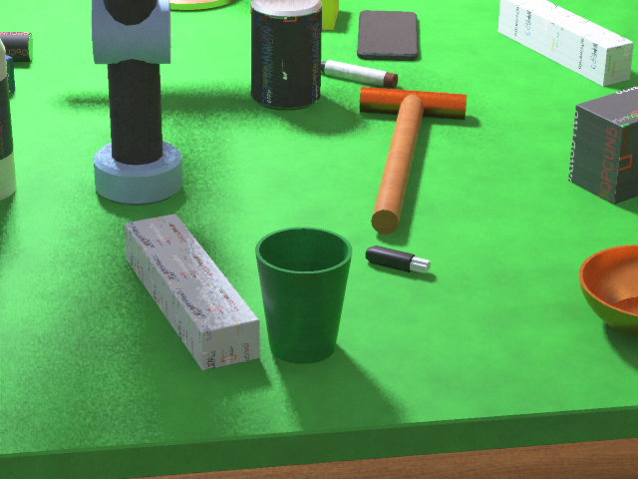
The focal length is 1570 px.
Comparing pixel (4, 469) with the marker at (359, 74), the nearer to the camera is pixel (4, 469).
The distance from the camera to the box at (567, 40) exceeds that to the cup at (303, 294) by fifty-eight centimetres.
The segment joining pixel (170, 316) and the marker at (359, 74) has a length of fifty-four centimetres.
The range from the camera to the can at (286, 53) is one hundred sixty-two centimetres.
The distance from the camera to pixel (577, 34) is one hundred seventy-four centimetres.
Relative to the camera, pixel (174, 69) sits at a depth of one hundred seventy-five centimetres.
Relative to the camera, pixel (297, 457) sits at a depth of one hundred fifteen centimetres.
